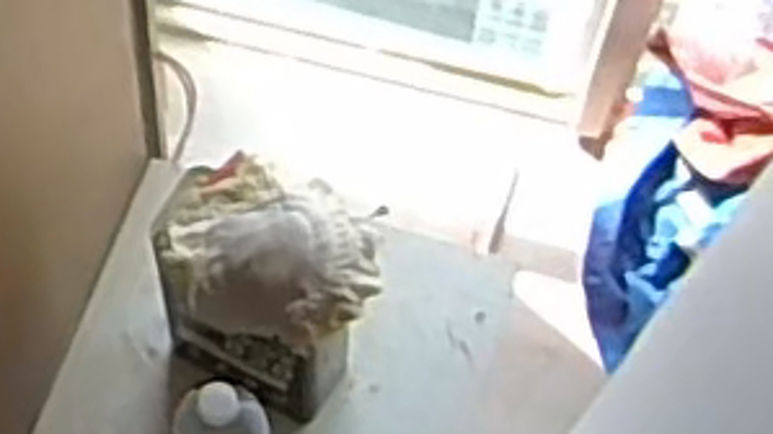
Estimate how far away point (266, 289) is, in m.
1.231
